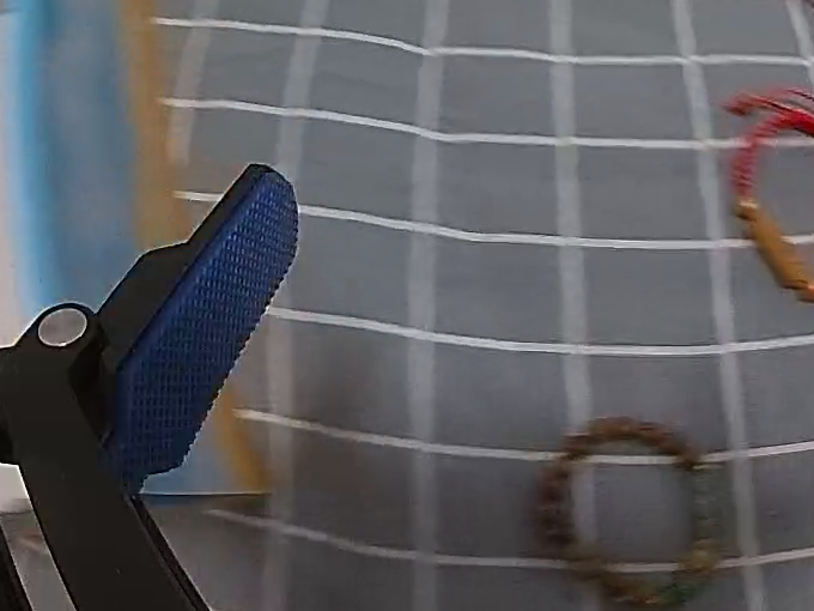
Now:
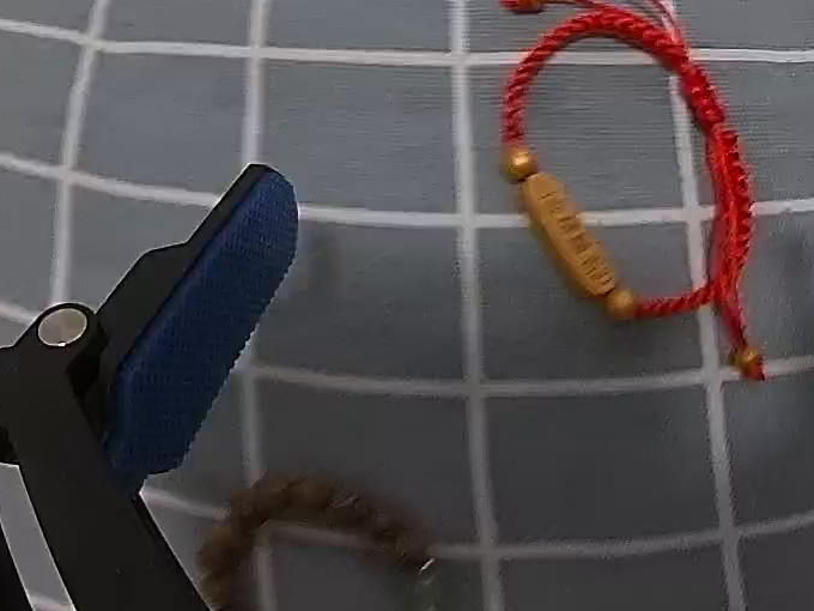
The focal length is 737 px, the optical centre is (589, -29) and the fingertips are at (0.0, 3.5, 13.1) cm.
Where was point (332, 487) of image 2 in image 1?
[635, 423]
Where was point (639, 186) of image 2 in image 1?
out of view
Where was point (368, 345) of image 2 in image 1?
[657, 326]
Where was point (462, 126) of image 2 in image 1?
[707, 186]
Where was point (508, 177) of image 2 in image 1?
[739, 217]
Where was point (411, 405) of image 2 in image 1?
[685, 362]
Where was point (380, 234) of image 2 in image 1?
[660, 254]
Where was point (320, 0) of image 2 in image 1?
[602, 106]
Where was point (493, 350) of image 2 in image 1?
[737, 323]
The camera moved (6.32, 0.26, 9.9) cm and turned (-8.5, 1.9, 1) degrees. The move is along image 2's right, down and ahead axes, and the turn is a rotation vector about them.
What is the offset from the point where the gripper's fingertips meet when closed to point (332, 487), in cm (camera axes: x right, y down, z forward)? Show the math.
In image 1: (635, 423)
Lens distortion: too large to triangulate
Depth by eye ≈ 11.8 cm
Right of the camera ≈ -5.3 cm
Down from the camera ≈ 10.6 cm
Offset = (right, down, depth) - fingertips = (-5.3, 10.6, 11.8) - (0.0, 3.5, 13.1) = (-5.3, 7.1, -1.3) cm
Between the fingers? no
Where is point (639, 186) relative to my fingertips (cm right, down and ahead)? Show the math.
In image 1: out of view, so can't triangulate
Depth by eye ≈ 16.0 cm
Right of the camera = (x - centre x) × depth / focal length = (639 - 589) × 16.0 / 737 = 1.1 cm
Down from the camera = (y - centre y) × depth / focal length = (186 - (-29)) × 16.0 / 737 = 4.7 cm
Offset = (right, down, depth) - fingertips = (1.1, 4.7, 16.0) - (0.0, 3.5, 13.1) = (1.1, 1.2, 2.9) cm
Between the fingers? no
